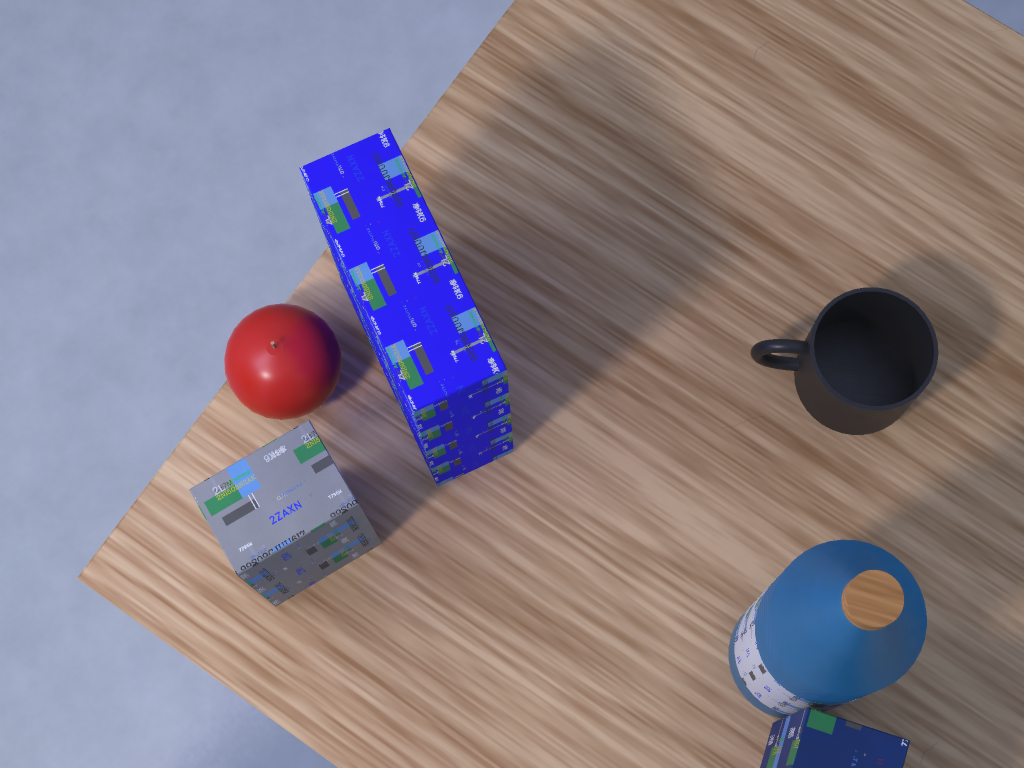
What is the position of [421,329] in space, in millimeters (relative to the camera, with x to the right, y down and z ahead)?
(-54, -33, 1007)

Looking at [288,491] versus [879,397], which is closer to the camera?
[288,491]

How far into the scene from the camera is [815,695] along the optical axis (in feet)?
3.23

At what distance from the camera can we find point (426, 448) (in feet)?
3.59

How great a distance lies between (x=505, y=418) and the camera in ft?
3.66

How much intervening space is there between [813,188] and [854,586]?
465mm

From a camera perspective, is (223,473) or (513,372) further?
(513,372)

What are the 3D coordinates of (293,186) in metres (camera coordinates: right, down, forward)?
(-0.270, -0.244, 2.078)

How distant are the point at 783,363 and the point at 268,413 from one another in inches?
14.53

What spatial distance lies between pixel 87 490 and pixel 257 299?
303 mm

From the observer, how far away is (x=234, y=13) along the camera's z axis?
7.018ft

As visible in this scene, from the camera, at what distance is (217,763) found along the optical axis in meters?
1.90

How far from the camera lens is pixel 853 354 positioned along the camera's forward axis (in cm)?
123.1

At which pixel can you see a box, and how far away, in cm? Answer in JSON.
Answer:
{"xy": [413, 305], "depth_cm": 101.0}

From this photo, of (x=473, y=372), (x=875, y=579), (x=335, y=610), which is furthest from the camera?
(x=335, y=610)

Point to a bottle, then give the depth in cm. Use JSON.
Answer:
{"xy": [829, 630], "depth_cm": 91.4}

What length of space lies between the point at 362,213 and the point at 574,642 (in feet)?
1.16

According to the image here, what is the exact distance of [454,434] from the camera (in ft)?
3.58

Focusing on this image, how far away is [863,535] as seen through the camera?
47.31 inches
